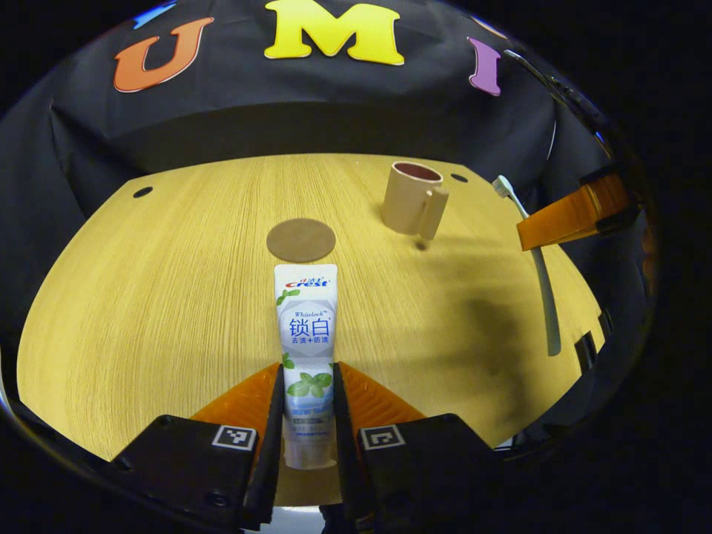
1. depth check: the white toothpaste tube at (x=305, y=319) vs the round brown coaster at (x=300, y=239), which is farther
The round brown coaster.
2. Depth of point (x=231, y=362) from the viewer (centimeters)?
15.8 cm.
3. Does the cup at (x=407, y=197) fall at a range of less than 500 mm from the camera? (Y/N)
Y.
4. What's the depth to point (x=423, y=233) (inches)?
11.0 in.
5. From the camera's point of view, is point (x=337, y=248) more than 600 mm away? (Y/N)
N.
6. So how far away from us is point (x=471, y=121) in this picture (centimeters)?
53.4 cm.
